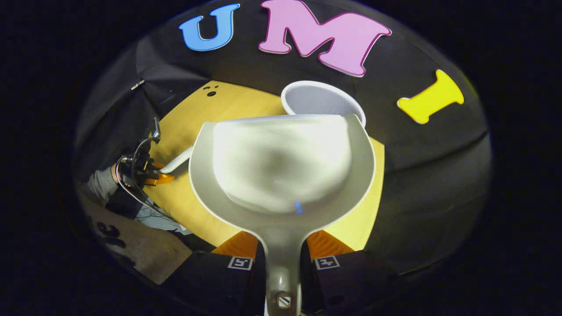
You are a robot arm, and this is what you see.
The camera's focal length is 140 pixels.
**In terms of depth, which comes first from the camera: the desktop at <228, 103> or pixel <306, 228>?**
pixel <306, 228>

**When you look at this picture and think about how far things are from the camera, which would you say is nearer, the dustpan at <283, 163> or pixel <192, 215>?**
dustpan at <283, 163>

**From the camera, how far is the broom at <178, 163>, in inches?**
14.4

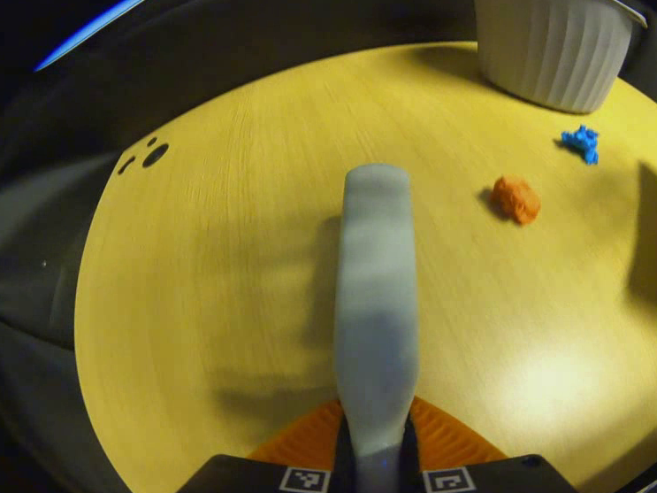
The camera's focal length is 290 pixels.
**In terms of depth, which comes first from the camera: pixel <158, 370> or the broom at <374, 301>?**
broom at <374, 301>

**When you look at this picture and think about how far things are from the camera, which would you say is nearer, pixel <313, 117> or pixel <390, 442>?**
pixel <390, 442>

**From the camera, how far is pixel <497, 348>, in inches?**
5.7

